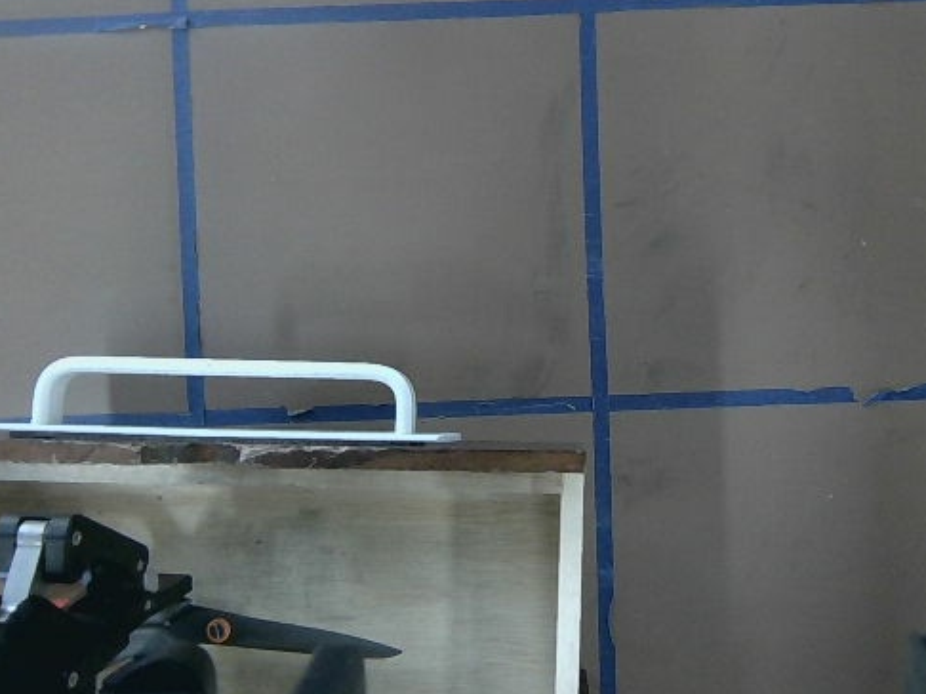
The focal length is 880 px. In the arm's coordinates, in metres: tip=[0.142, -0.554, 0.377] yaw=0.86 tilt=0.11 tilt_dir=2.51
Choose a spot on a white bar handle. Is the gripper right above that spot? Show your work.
White bar handle: pixel (56, 376)
Where the gripper would land: (590, 440)
Offset right in the picture ≈ -0.237 m
Offset up in the picture ≈ 0.048 m
Picture right, in the arm's axes = (cos(yaw), sin(yaw)) = (cos(0.86), sin(0.86)) = (0.652, 0.758)
Picture up, in the arm's axes = (-sin(yaw), cos(yaw)) = (-0.758, 0.652)
Move = offset right × picture right + offset up × picture up = -0.237 × (0.652, 0.758) + 0.048 × (-0.758, 0.652) = (-0.191, -0.148) m
Target = tip + move = (0.142, -0.554) + (-0.191, -0.148) = (-0.049, -0.702) m
Length of the move = √((-0.191)² + (-0.148)²) = 0.242 m
Lined up (within 0.02 m)? 0.242 ≥ 0.02, so no
